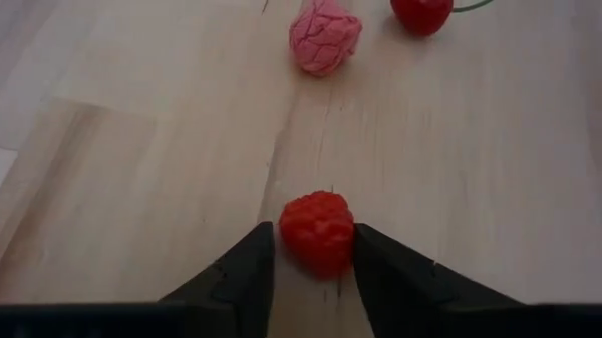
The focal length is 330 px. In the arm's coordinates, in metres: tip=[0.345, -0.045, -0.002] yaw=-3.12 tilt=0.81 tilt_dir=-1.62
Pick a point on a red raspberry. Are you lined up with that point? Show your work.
Red raspberry: pixel (317, 231)
Going straight down, the gripper lands at: (313, 240)
Offset right in the picture ~ 0.000 m
Offset up in the picture ~ 0.000 m
Picture right, in the arm's axes = (cos(yaw), sin(yaw)) = (cos(-3.12), sin(-3.12)) = (-1.000, -0.022)
Picture up, in the arm's axes = (-sin(yaw), cos(yaw)) = (0.022, -1.000)
Move = offset right * picture right + offset up * picture up = 0.000 * (-1.000, -0.022) + 0.000 * (0.022, -1.000) = (0.000, 0.000) m
Target = tip + move = (0.345, -0.045) + (0.000, 0.000) = (0.345, -0.045) m
Length of the move = sqrt(0.000**2 + 0.000**2) = 0.000 m
Lined up (within 0.02 m)? 0.000 < 0.02, so yes
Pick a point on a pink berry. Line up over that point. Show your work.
Pink berry: pixel (325, 37)
Going straight down, the gripper lands at: (313, 240)
Offset right in the picture ~ 0.005 m
Offset up in the picture ~ 0.074 m
Picture right, in the arm's axes = (cos(yaw), sin(yaw)) = (cos(-3.12), sin(-3.12)) = (-1.000, -0.022)
Picture up, in the arm's axes = (-sin(yaw), cos(yaw)) = (0.022, -1.000)
Move = offset right * picture right + offset up * picture up = 0.005 * (-1.000, -0.022) + 0.074 * (0.022, -1.000) = (-0.003, -0.074) m
Target = tip + move = (0.345, -0.045) + (-0.003, -0.074) = (0.342, -0.119) m
Length of the move = sqrt((-0.003)**2 + (-0.074)**2) = 0.074 m
Lined up to begin with (within 0.02 m)? 0.074 >= 0.02, so no
